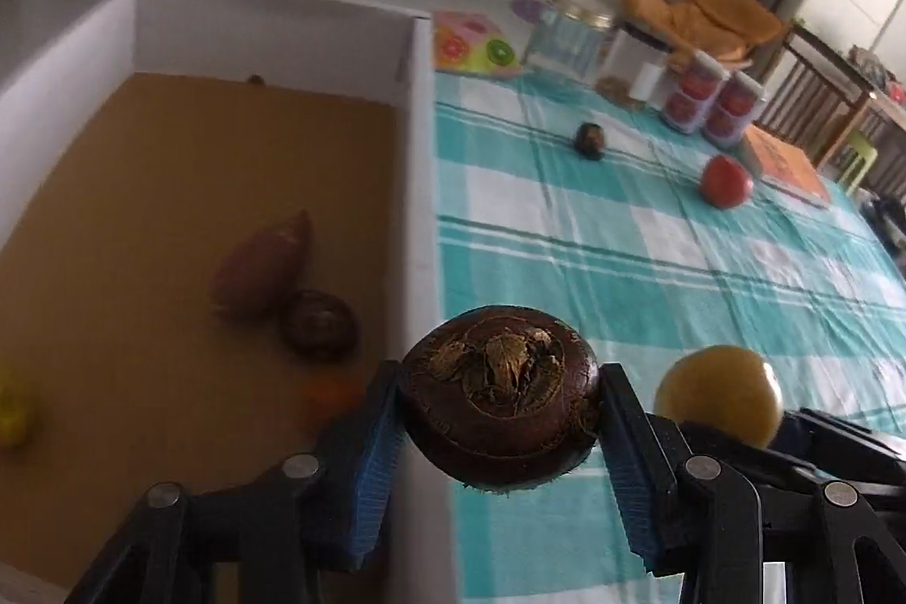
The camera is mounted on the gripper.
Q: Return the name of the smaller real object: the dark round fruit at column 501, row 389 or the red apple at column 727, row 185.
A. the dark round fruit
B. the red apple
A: A
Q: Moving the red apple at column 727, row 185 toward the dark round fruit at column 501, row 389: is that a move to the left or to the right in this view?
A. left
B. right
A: A
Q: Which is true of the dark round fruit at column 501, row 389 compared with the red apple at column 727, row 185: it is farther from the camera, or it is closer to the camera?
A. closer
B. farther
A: A
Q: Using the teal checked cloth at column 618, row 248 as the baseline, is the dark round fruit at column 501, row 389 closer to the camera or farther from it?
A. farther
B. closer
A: B
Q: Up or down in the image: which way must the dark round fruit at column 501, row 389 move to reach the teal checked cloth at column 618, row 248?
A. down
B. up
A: B
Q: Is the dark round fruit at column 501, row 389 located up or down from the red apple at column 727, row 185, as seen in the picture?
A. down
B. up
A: A
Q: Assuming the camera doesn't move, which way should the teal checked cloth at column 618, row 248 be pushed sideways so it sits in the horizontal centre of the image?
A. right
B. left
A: B
